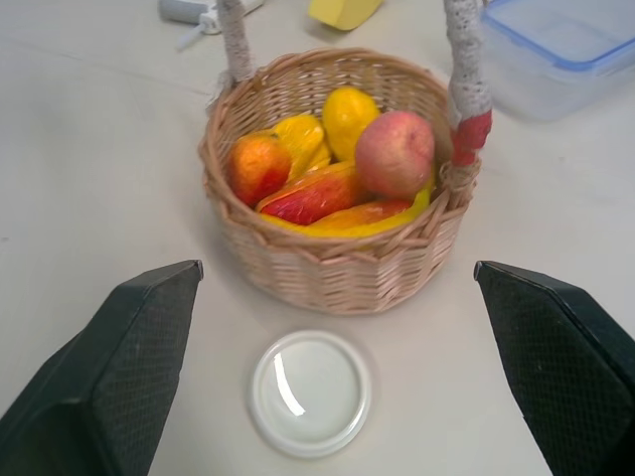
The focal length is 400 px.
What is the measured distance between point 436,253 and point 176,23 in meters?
0.485

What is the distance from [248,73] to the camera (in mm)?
288

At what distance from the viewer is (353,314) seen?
28.0cm

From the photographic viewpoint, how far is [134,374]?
0.211ft

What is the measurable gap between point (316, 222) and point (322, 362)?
9.3 centimetres

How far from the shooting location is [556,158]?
356 millimetres

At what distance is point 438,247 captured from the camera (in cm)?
24.2

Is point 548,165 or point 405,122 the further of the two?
point 548,165

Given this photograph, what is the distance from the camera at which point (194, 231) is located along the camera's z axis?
1.084 ft

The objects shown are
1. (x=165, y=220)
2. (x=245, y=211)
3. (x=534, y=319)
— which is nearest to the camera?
(x=534, y=319)

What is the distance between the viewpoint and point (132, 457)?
2.48 inches

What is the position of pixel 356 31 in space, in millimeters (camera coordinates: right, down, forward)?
(49, -257, 490)

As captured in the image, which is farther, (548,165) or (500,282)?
(548,165)

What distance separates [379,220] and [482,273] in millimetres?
155

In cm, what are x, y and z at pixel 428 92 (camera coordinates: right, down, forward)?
(8.0, -10.6, 28.7)

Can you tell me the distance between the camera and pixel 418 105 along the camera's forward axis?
0.299 meters

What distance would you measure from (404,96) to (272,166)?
12.0cm

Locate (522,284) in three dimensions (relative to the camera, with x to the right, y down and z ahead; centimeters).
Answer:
(4.2, 0.9, 8.1)

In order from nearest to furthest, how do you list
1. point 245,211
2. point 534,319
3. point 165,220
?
point 534,319, point 245,211, point 165,220

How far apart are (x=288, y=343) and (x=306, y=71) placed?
21.2cm

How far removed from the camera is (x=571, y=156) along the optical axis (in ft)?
1.172

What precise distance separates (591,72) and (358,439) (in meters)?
0.353

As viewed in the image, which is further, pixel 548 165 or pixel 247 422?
pixel 548 165
